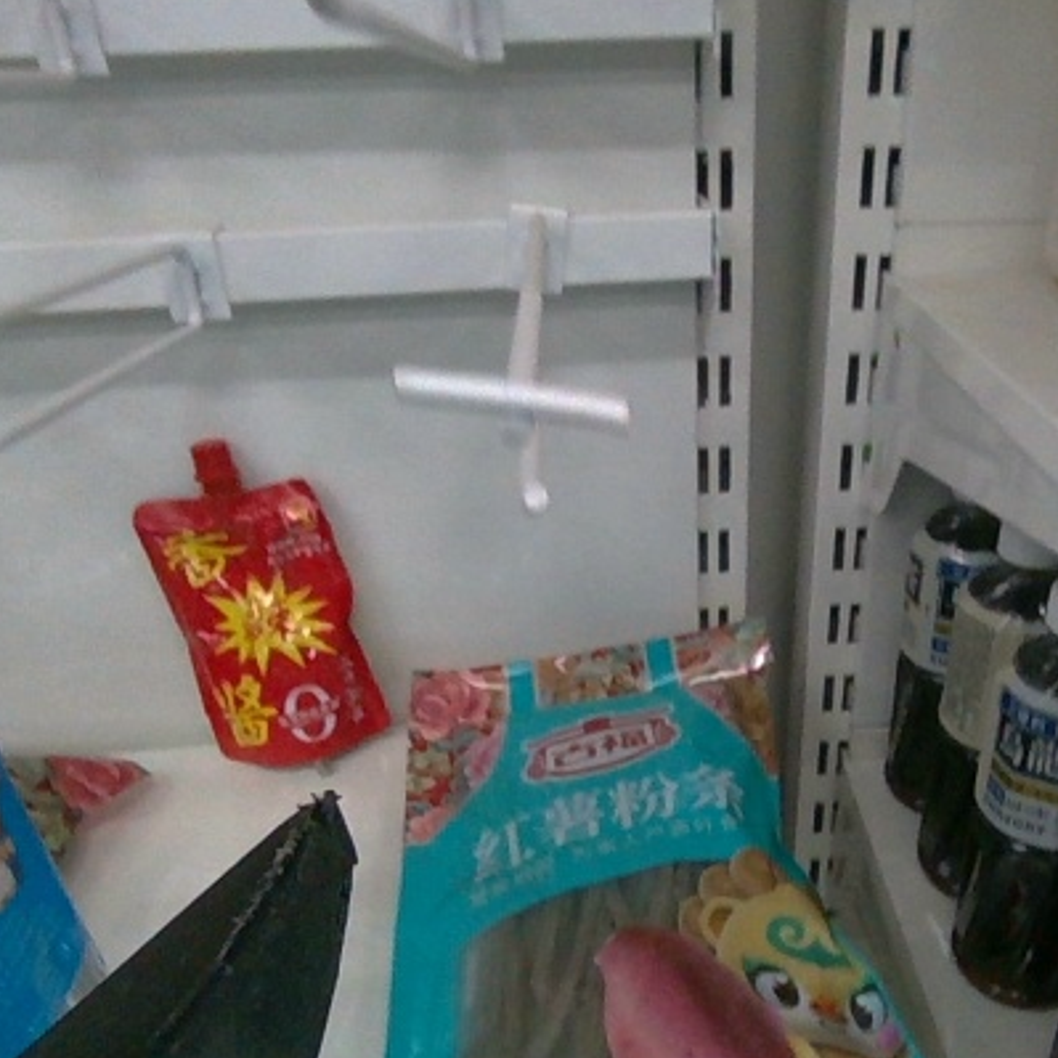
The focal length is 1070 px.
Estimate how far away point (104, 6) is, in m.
0.393
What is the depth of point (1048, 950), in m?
0.478
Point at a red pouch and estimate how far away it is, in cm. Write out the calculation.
Position in the image: (245, 560)
Edge pixels: (201, 445), (321, 759)
Span in the image = √((321 - 201)² + (759 - 445)²) = 336 px
Physical span ≈ 17.2 cm
Distance = focal length · physical span / span in the image = 1070 · 17.2 / 336 = 54.8 cm
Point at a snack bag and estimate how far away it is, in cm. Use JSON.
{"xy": [640, 1024], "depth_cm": 36.8}
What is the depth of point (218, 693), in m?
0.551
